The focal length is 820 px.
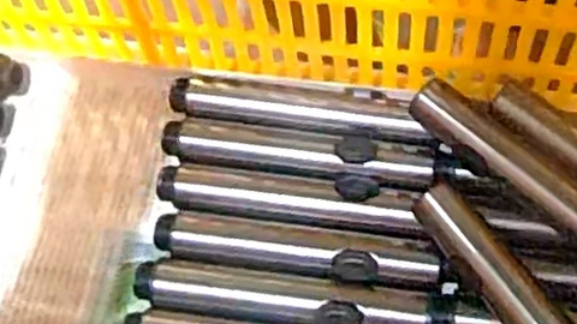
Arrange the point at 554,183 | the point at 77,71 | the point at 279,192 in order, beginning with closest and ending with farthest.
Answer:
1. the point at 554,183
2. the point at 279,192
3. the point at 77,71

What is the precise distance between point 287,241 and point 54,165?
149 mm

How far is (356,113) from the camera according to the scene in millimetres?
456

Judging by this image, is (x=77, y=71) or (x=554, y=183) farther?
(x=77, y=71)

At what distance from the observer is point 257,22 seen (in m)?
0.443

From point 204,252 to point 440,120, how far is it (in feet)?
0.460

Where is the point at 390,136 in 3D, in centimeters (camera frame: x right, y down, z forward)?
(5.5, -1.4, 44.6)

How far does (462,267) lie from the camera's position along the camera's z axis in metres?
0.401

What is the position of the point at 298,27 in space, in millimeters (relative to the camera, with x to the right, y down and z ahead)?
(6, -72, 438)

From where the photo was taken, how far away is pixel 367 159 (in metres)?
0.444

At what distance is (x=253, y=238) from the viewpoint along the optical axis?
43.9 centimetres

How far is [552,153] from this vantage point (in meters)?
0.407

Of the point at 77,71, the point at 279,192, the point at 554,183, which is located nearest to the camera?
the point at 554,183

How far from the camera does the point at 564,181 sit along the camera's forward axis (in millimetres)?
398

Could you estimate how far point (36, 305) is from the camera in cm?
46.0

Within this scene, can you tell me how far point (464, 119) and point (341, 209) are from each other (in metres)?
0.080

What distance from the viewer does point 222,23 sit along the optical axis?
1.476 feet

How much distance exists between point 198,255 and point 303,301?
0.200ft

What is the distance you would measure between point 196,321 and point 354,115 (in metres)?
0.136

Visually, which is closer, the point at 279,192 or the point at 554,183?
the point at 554,183

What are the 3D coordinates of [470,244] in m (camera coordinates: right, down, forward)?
(0.089, 0.040, 0.396)

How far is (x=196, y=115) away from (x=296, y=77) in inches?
2.42
